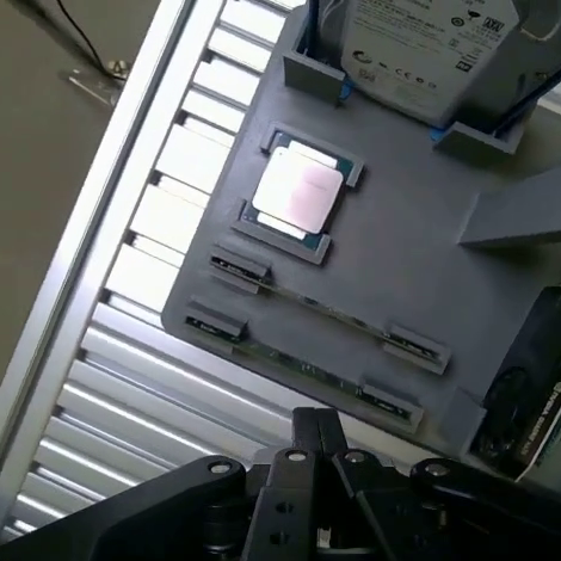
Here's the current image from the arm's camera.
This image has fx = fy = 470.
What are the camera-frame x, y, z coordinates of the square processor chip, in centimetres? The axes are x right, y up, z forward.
1.2, 5.7, 26.2
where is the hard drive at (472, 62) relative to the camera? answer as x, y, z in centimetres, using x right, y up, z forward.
8.1, 9.6, 19.4
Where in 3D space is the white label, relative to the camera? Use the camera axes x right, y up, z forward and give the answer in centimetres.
6.0, 10.5, 20.5
